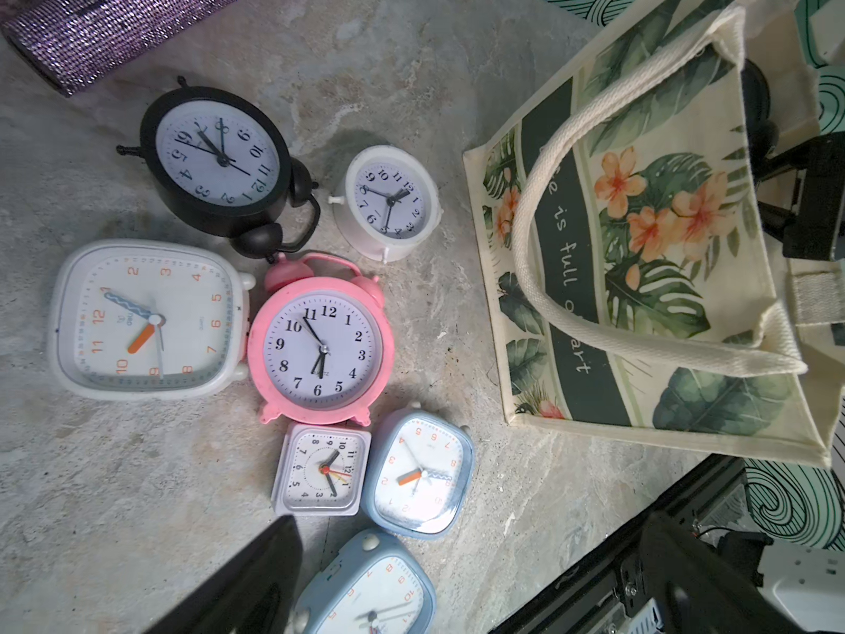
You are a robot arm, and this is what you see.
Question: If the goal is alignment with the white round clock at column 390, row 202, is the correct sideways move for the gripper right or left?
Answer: Left

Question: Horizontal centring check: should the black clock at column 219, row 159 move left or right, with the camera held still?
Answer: Right

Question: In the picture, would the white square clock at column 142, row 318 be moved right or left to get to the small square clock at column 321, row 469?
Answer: Right

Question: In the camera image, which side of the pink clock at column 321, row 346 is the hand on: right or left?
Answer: Right

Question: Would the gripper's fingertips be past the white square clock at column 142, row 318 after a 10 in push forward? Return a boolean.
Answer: True

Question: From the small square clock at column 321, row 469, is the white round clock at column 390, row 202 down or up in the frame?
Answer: Up

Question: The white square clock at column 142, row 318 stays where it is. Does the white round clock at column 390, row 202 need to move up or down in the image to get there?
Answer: Down

